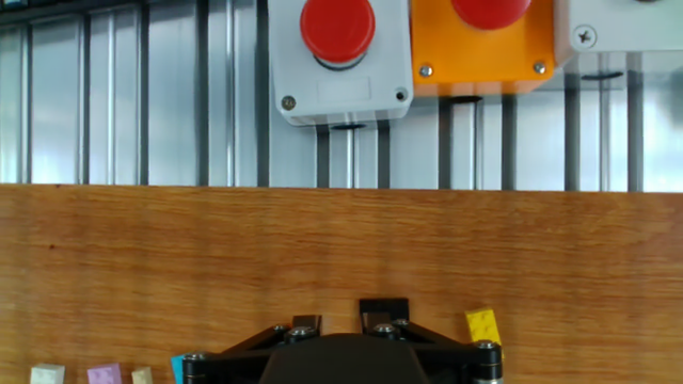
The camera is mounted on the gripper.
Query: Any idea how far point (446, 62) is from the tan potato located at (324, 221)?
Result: I can't tell, because I don't see any tan potato.
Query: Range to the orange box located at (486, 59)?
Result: Roughly 25.0 centimeters.
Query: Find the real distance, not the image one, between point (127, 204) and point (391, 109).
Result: Around 18.9 centimeters, point to point.
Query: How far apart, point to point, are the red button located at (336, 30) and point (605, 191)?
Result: Just about 20.6 centimeters.
